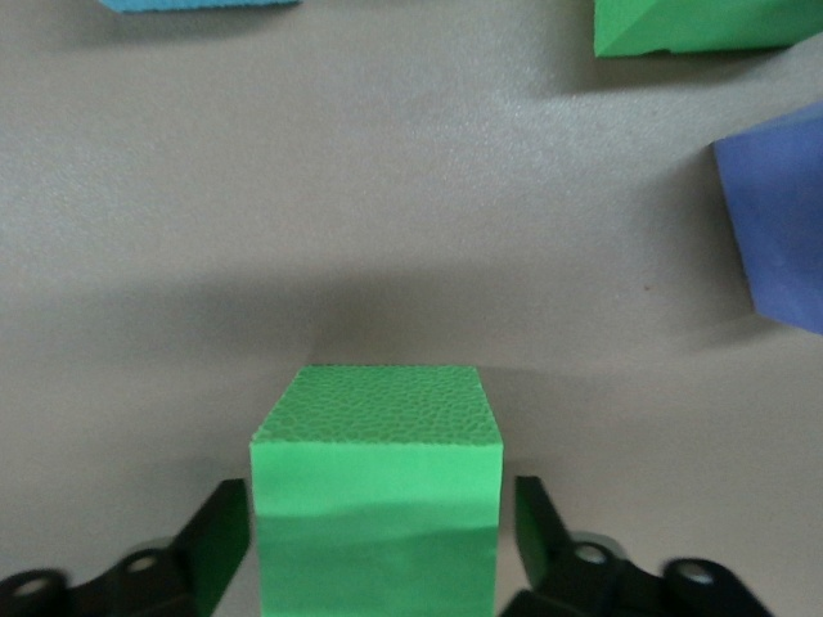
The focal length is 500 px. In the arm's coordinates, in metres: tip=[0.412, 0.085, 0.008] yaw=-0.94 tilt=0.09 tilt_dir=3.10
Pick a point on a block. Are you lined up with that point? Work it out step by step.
Block: at (374, 489)
Where the gripper would land: (381, 491)
Offset right in the image ≈ 0.004 m
Offset up in the image ≈ 0.027 m
Image right, in the arm's axes = (cos(yaw), sin(yaw)) = (cos(-0.94), sin(-0.94)) = (0.590, -0.808)
Image up, in the arm's axes = (-sin(yaw), cos(yaw)) = (0.808, 0.590)
Move = offset right · image right + offset up · image up = 0.004 · (0.590, -0.808) + 0.027 · (0.808, 0.590) = (0.024, 0.013) m
Target = tip + move = (0.412, 0.085) + (0.024, 0.013) = (0.436, 0.098) m
Length of the move = √(0.024² + 0.013²) = 0.027 m
Lined up (within 0.02 m)? 0.027 ≥ 0.02, so no
